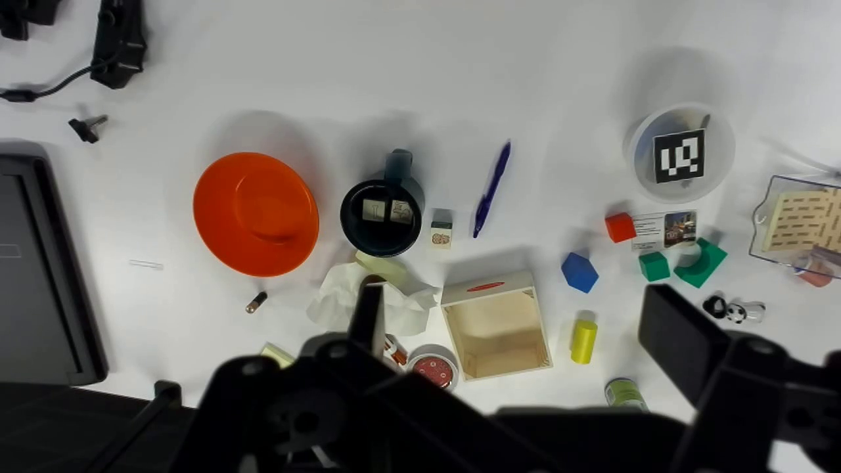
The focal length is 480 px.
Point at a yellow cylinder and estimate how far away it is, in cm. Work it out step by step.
Position in the image: (585, 329)
Opposite edges: (579, 362), (586, 320)
Apparent size = sqrt((586 - 579)^2 + (362 - 320)^2) = 43 px
True size: about 6.5 cm
Depth = focal length * true size / apparent size = 480 * 6.5 / 43 = 72.6 cm
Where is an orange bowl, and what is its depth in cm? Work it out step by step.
Position in the image: (255, 211)
Opposite edges: (208, 167), (303, 262)
Apparent size = sqrt((303 - 208)^2 + (262 - 167)^2) = 134 px
True size: about 18.4 cm
Depth = focal length * true size / apparent size = 480 * 18.4 / 134 = 65.9 cm
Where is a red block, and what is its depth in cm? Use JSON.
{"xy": [620, 222], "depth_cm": 64.2}
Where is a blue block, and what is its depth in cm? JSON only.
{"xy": [576, 268], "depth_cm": 65.7}
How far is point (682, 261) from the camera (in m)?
0.68
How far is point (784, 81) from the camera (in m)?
0.59
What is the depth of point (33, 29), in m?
0.67
